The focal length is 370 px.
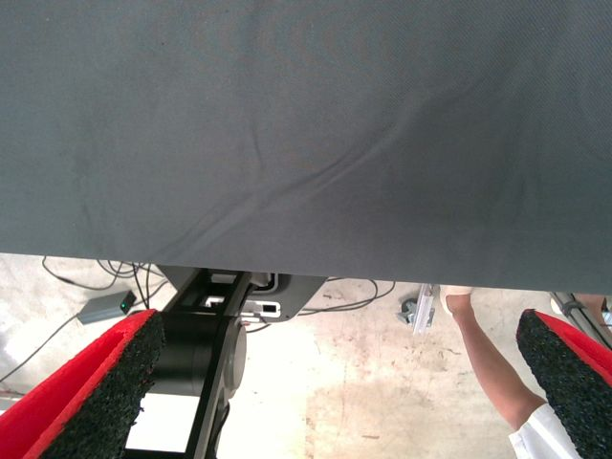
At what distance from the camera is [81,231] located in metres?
0.25

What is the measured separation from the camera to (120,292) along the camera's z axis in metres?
1.45

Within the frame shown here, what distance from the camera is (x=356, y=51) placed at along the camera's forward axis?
0.602ft

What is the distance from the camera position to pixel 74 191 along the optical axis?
9.13 inches

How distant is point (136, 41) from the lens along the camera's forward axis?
0.18 metres

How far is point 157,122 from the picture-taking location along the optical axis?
207mm

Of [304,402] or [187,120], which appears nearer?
[187,120]

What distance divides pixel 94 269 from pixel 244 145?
4.672ft

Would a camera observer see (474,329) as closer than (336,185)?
No

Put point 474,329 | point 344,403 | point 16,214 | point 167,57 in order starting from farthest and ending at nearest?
1. point 344,403
2. point 474,329
3. point 16,214
4. point 167,57

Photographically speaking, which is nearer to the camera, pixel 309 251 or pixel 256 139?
pixel 256 139

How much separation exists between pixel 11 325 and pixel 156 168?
1864mm

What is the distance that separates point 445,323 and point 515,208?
139.6cm

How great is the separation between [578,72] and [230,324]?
1.631 ft

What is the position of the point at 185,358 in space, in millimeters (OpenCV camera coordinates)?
(-175, 172, 520)

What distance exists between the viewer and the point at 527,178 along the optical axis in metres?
0.22

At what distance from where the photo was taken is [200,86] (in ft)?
0.64

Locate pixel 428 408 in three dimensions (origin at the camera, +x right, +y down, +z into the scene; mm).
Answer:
(599, 860, 1824)

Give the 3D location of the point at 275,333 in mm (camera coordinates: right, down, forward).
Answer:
(-140, 413, 1575)

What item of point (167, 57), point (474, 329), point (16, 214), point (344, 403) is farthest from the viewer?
point (344, 403)

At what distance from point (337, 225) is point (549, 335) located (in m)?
0.16

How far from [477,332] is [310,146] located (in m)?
1.20

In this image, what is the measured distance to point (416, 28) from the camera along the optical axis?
0.18 metres
